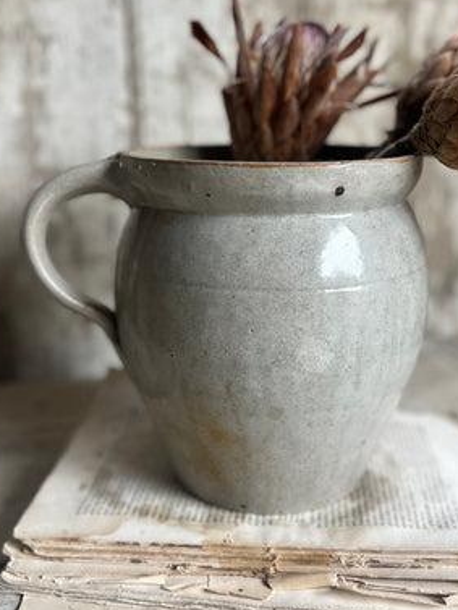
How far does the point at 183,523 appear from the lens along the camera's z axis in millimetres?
496

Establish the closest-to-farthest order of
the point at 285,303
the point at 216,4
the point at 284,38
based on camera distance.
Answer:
the point at 285,303 → the point at 284,38 → the point at 216,4

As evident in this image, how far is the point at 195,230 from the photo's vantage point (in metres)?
0.46

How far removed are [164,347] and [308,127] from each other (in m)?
0.19

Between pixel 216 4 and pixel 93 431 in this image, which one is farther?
pixel 216 4

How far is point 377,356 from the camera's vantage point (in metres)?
0.47

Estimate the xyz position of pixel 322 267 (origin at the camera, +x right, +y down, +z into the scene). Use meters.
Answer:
(0.05, -0.02, 0.45)

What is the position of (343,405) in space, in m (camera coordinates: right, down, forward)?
(0.07, 0.06, 0.48)

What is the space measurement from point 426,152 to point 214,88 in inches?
15.5

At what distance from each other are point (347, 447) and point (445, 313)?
482 mm

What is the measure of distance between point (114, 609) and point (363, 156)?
1.15ft

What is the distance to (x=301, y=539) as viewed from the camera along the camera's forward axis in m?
0.47

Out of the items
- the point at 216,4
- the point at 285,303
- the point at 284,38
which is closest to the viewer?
the point at 285,303

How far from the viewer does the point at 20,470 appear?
0.63m

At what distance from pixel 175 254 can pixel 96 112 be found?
0.39 m

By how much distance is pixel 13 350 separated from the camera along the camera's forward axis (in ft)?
2.79

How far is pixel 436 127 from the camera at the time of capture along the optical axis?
453mm

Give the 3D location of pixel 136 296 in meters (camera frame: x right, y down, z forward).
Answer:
(-0.06, -0.01, 0.49)

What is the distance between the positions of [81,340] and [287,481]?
1.40 ft

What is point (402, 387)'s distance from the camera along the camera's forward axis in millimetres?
516

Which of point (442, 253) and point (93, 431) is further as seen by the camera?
point (442, 253)

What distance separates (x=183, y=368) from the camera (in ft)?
1.56
